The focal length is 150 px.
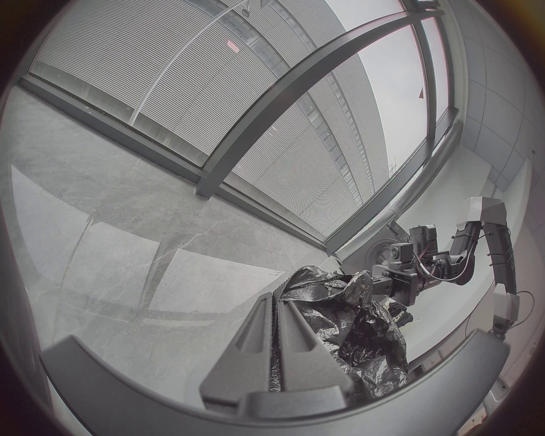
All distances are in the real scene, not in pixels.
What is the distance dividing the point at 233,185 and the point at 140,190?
0.48 meters

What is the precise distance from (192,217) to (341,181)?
3.354 feet

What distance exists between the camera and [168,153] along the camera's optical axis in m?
0.51

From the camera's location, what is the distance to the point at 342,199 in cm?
118.9

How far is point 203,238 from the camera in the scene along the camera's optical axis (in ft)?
1.42

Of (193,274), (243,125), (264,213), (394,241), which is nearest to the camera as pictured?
(193,274)

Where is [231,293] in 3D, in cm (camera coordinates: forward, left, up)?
(35.7, 10.8, -20.0)

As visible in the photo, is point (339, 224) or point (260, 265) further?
point (339, 224)

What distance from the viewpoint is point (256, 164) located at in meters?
0.73

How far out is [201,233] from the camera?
440 millimetres

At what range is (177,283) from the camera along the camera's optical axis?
0.882 feet

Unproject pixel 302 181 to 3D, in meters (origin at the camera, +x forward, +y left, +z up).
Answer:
(0.915, -0.196, 0.240)

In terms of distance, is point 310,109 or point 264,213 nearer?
point 310,109

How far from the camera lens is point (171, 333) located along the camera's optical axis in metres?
0.18

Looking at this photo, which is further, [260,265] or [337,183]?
[337,183]

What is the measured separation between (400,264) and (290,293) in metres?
0.24

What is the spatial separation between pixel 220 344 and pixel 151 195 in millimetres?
446

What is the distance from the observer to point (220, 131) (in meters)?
0.57

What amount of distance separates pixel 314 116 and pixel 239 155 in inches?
17.72

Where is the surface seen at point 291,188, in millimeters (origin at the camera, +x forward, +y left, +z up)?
(924, -123, 194)

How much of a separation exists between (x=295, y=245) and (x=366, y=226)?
1059mm

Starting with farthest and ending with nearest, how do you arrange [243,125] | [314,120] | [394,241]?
1. [394,241]
2. [314,120]
3. [243,125]

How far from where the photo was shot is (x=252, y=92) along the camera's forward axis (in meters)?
0.49
